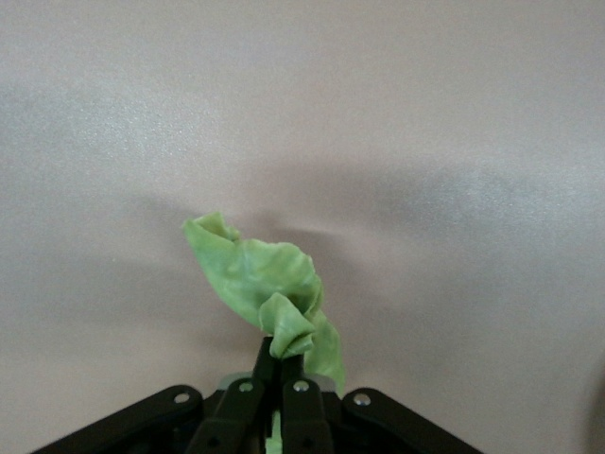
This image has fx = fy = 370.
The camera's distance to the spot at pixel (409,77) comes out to 192 mm.
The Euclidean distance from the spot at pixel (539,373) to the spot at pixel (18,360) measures 311 mm.
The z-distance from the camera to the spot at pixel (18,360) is 207 mm.
